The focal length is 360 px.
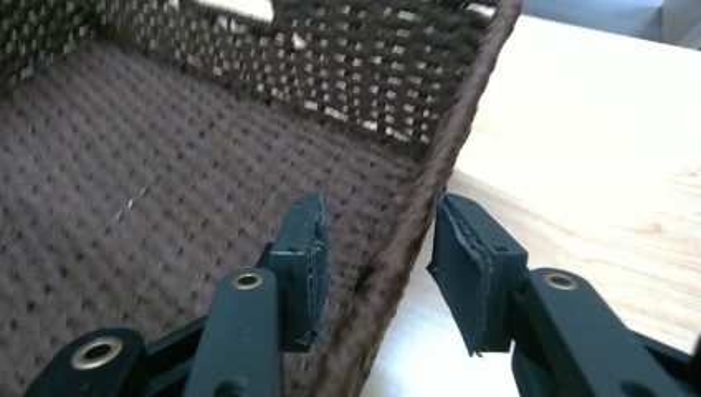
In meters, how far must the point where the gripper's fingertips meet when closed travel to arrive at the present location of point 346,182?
0.126

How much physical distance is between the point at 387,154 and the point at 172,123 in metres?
0.163

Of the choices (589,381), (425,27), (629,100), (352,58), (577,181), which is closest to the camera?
(589,381)

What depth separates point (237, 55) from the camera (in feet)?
0.873

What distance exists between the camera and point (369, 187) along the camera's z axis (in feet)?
0.773

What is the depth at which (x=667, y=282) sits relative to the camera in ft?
0.704

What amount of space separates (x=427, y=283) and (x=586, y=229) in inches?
4.56

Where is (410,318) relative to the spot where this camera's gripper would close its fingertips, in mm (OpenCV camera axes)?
(26, 62, 91)

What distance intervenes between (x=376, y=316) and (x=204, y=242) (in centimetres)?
16.3

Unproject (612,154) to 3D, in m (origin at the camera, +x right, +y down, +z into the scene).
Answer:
(0.201, -0.033, 0.273)

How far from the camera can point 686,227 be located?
0.775 feet

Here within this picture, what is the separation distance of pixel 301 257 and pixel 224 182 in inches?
7.18

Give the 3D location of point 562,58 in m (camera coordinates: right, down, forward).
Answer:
(0.205, -0.134, 0.344)

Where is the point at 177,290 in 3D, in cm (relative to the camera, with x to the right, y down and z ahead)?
(-9.5, 5.1, 19.8)

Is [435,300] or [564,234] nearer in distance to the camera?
[435,300]

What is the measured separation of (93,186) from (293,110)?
146mm

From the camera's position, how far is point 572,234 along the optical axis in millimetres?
234

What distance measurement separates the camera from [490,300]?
2.95 inches

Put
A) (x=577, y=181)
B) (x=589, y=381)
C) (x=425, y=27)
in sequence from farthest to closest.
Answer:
(x=577, y=181), (x=425, y=27), (x=589, y=381)

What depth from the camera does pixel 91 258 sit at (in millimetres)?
208

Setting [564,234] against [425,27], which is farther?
[564,234]

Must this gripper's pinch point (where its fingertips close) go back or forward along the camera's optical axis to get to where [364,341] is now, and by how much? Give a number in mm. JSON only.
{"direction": "back", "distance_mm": 37}

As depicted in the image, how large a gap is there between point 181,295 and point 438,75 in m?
0.193

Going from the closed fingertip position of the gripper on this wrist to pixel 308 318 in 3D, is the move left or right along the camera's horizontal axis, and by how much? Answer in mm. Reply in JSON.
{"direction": "left", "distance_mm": 18}

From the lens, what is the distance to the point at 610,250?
8.92 inches

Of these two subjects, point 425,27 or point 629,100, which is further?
point 629,100

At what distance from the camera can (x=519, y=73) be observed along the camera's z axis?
1.086 feet
